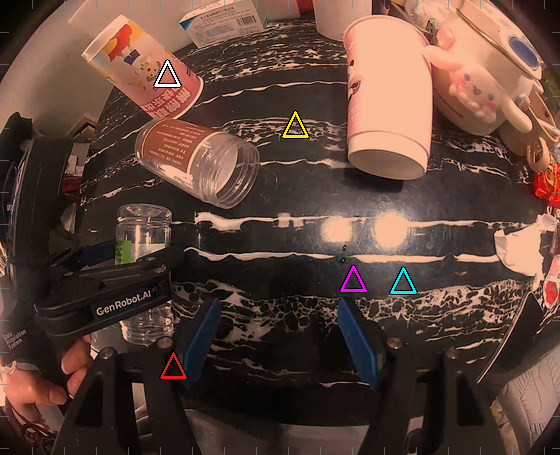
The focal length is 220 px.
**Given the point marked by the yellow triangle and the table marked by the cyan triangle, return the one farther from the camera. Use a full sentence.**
As for the point marked by the yellow triangle and the table marked by the cyan triangle, the farther away is the point marked by the yellow triangle.

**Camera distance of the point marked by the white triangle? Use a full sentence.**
In this image, the depth of the point marked by the white triangle is roughly 16.3 centimeters.

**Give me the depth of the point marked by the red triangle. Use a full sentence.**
From the look of it, the point marked by the red triangle is 6.3 centimeters from the camera.

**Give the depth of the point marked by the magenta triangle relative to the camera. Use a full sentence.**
The point marked by the magenta triangle lies at roughly 16.8 centimeters from the camera.

